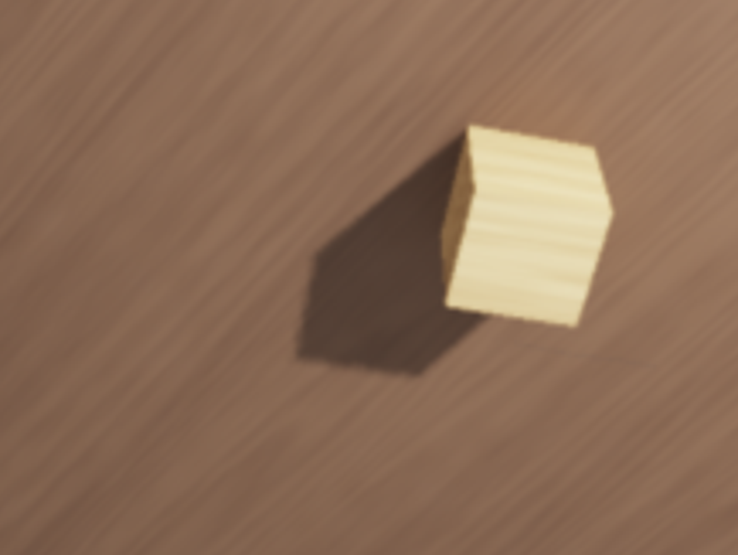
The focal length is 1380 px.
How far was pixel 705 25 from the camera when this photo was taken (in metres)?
0.26

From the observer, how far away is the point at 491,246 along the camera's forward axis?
0.835ft

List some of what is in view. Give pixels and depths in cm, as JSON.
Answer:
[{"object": "cube", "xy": [522, 226], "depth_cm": 25.2}]

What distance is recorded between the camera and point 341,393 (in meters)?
0.30

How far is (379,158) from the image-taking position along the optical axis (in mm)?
273

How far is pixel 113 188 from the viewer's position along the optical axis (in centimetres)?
27.8

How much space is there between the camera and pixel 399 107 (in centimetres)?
26.7

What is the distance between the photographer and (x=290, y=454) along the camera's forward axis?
0.32 meters

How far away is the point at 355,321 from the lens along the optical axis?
295mm
